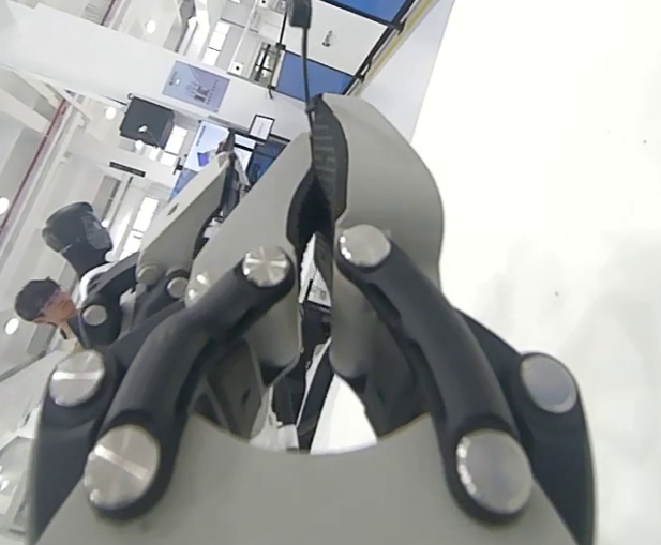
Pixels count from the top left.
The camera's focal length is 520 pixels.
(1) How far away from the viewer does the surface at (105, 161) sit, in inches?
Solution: Somewhere near 266.8 inches.
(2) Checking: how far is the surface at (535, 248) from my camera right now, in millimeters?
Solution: Somewhere near 301 millimeters.
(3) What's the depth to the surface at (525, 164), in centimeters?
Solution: That's 33.0 centimeters.
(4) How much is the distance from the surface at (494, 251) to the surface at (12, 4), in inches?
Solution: Looks like 225.9 inches.
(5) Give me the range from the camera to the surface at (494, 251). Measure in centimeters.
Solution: 34.7 centimeters from the camera.
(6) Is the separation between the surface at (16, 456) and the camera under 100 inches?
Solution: no
